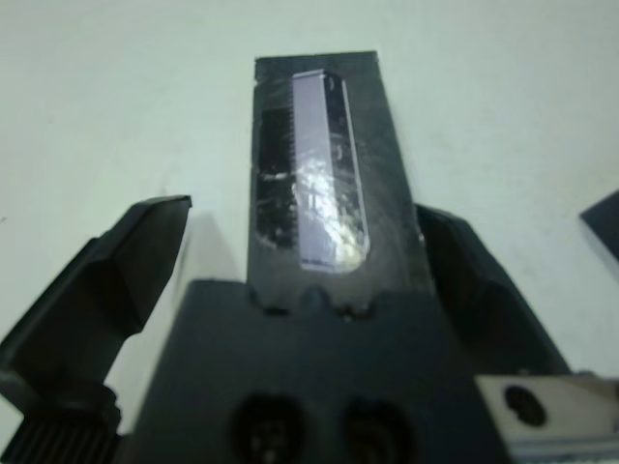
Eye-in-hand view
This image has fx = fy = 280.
Along the optical axis, the spot at (440, 199) is offset behind the lid at pixel (314, 184) by 3 centimetres.
Taking depth into account, the lid at pixel (314, 184) and the spot at (509, 22) are 19 centimetres apart.
Looking through the camera, the spot at (603, 213) is about 11 centimetres away.
The depth at the spot at (446, 167) is 13 centimetres.
Of the spot at (28, 163) and the spot at (509, 22), the one nearer the lens is the spot at (28, 163).
Comparing the spot at (341, 37) and the spot at (294, 217), the smaller distance from the camera belongs to the spot at (294, 217).
Measured point to point, the spot at (294, 217) and the spot at (446, 167) are 8 centimetres apart.
